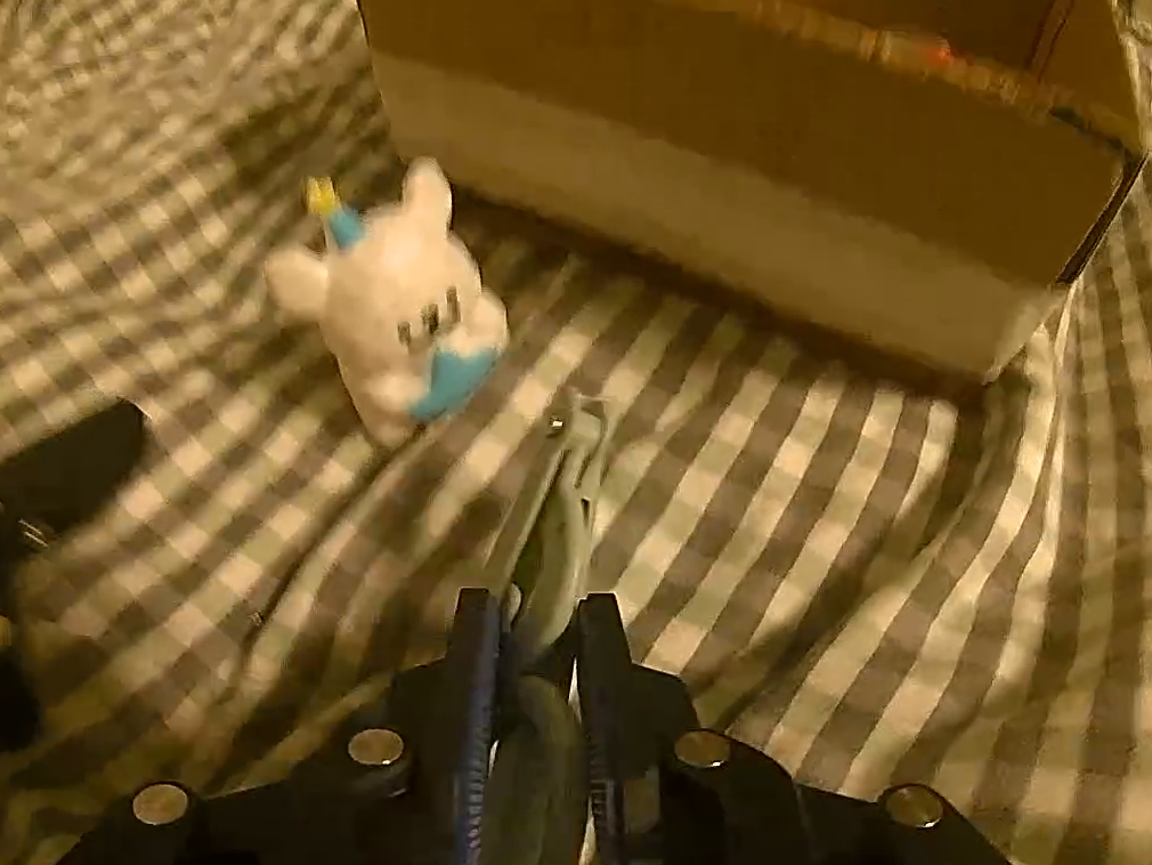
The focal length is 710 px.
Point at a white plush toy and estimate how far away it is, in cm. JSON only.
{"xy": [412, 302], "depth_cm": 17.1}
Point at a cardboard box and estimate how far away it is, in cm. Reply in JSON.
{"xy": [764, 145], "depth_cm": 15.3}
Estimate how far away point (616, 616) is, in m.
0.106
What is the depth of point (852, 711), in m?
0.125
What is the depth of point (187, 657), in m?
0.157
